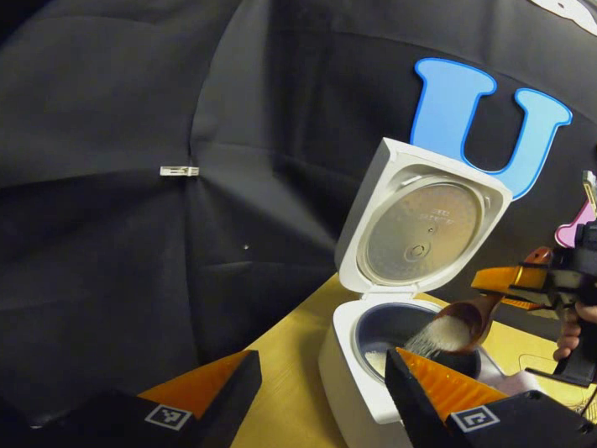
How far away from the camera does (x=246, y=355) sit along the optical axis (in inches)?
5.24

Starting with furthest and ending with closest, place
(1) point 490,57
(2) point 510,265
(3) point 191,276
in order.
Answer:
(3) point 191,276 > (2) point 510,265 > (1) point 490,57

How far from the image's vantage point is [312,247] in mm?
819

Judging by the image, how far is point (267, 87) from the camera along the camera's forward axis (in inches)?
23.54

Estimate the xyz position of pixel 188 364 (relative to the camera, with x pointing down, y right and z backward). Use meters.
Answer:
(0.534, -0.392, -0.751)

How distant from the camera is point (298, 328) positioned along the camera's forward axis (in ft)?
1.636

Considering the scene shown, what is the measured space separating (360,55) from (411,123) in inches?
8.15

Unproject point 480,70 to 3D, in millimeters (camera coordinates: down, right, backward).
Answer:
(-352, 342, -352)

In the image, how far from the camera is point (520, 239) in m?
0.458

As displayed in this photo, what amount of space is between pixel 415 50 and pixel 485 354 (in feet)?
2.128

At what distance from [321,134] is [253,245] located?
408 mm

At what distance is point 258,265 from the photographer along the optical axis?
82.4 centimetres

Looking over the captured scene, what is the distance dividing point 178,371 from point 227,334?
0.805 feet

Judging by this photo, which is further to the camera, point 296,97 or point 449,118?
point 296,97

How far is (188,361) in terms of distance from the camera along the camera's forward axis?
2.457ft

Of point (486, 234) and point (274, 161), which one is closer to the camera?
point (486, 234)

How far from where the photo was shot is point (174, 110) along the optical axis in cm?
49.9

